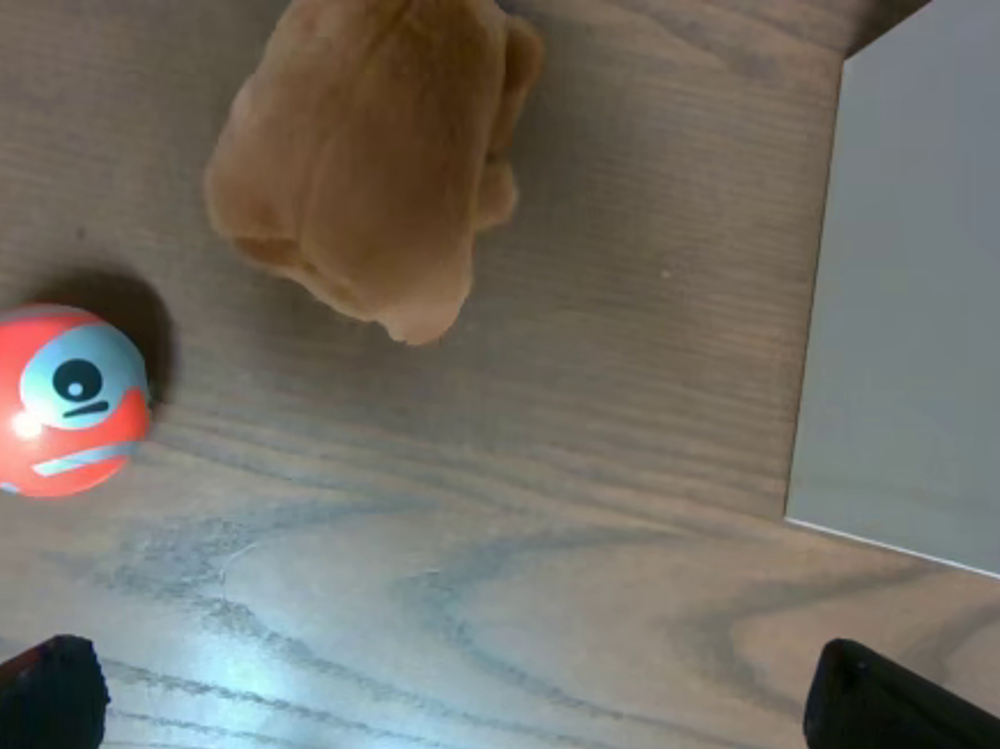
how far is the brown plush toy located at (x=359, y=180) off the gripper centerline, left or right? Measure in centimeters. Number only. Count right as positive.
=> -2.3
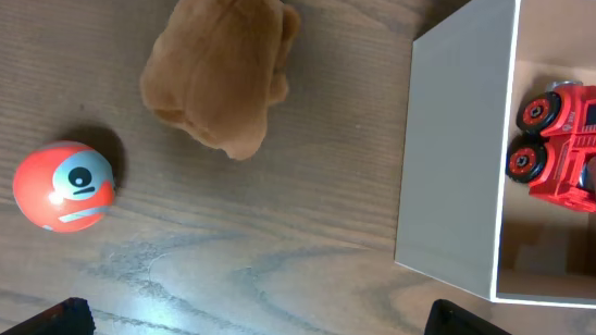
how far is the round red-and-blue toy located at (x=63, y=185) off the gripper centerline, left or right? Measure in centimeters. Number only. Count right as positive.
=> -11.2
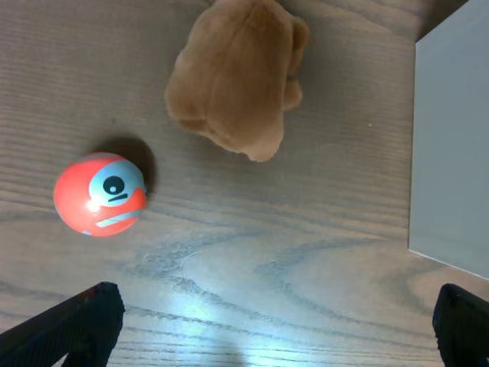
how far is the brown plush toy located at (x=233, y=87) off the gripper centerline, left or right? Measure in centimeters. Number only. Count right as positive.
=> -2.5
